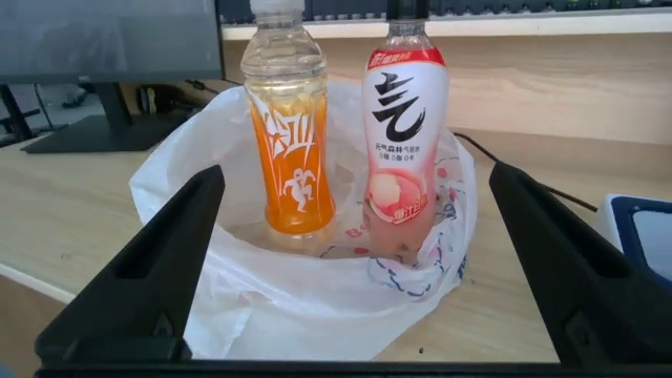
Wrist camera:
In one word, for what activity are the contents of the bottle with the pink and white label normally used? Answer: Drinking
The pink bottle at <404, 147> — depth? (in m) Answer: 0.261
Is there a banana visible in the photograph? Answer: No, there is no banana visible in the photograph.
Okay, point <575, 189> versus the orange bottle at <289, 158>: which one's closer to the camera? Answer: orange bottle at <289, 158>
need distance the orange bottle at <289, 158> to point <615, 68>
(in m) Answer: 0.487
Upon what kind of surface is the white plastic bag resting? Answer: A light wooden desktop.
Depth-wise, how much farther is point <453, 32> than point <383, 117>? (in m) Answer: 0.171
